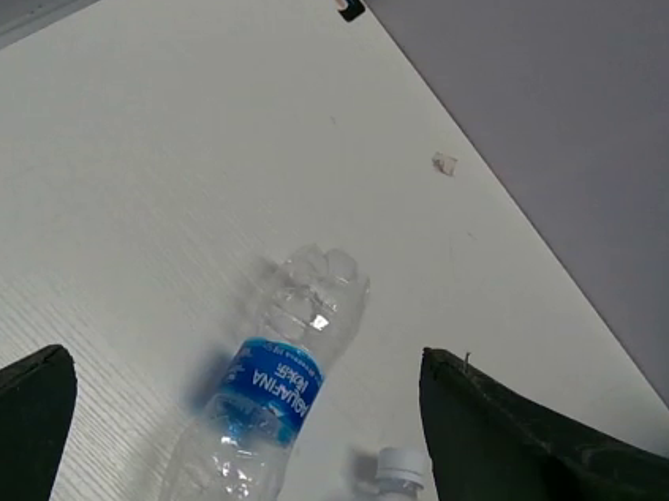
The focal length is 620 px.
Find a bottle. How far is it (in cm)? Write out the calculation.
Pixel: (223, 479)
Opposite edges: (211, 402), (294, 441)
Size in pixels = √((294 − 211)² + (441 − 402)²) = 92 px
Physical size ≈ 5.3 cm
Distance = focal length × physical size / size in pixels = 620 × 5.3 / 92 = 35.7 cm
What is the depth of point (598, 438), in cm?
9.0
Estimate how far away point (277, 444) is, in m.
0.351
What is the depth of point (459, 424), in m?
0.117
